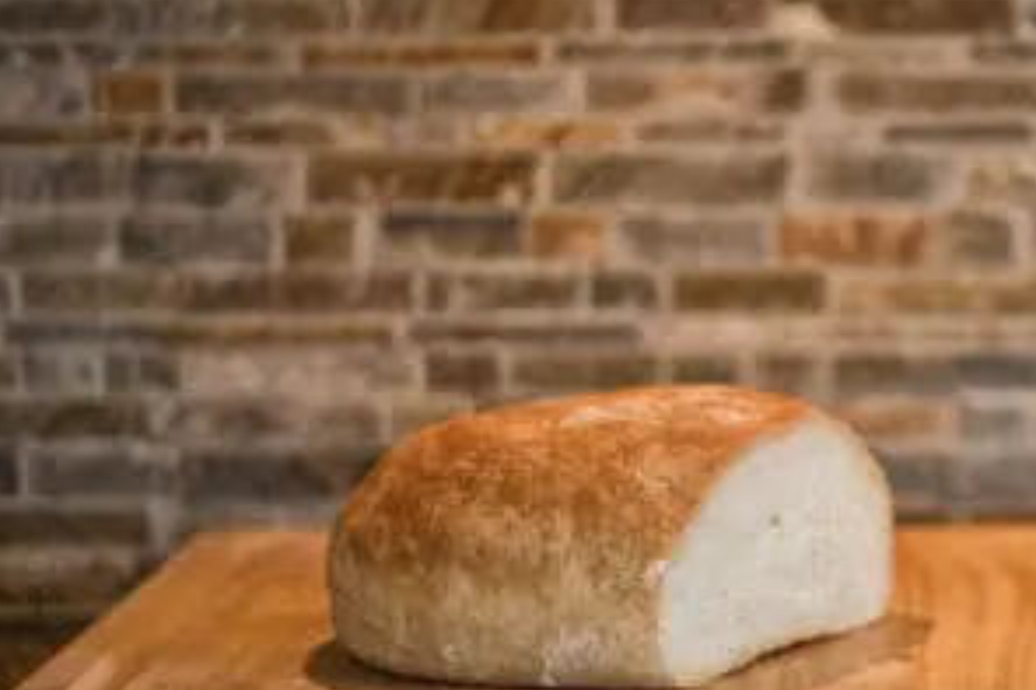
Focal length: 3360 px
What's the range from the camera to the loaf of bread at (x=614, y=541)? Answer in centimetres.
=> 120 centimetres
